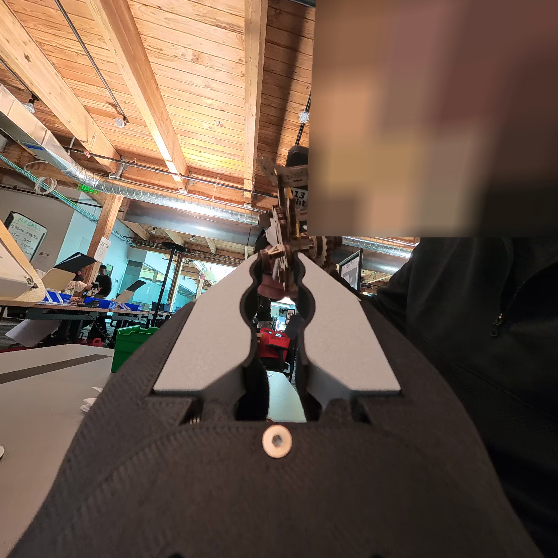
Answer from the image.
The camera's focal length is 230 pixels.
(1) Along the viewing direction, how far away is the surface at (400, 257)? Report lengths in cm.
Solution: The surface at (400, 257) sits 468.1 centimeters from the camera.
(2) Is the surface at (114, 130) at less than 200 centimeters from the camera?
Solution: No
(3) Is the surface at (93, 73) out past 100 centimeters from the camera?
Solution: Yes
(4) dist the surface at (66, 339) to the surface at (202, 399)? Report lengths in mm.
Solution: The Euclidean distance from the surface at (66, 339) to the surface at (202, 399) measures 3156 millimeters.
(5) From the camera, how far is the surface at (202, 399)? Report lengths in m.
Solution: Looking through the camera, the surface at (202, 399) is about 0.062 meters away.
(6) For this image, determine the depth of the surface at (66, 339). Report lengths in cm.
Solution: In this image, the depth of the surface at (66, 339) is roughly 234.1 centimeters.
